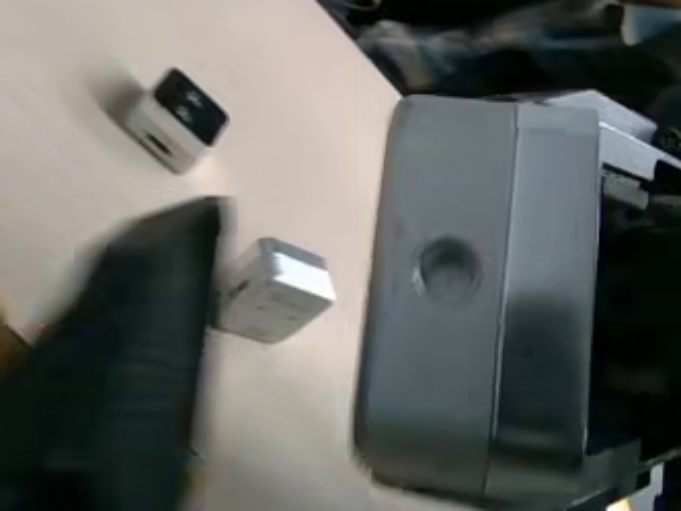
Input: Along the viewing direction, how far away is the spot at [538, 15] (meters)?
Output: About 1.015 m.
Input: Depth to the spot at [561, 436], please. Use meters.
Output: About 0.093 m.
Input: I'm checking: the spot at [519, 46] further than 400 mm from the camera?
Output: Yes.
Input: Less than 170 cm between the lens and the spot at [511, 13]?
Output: Yes.
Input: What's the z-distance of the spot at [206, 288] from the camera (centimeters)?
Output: About 9.7 cm.
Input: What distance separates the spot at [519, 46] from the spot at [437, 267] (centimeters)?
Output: About 93.8 cm.
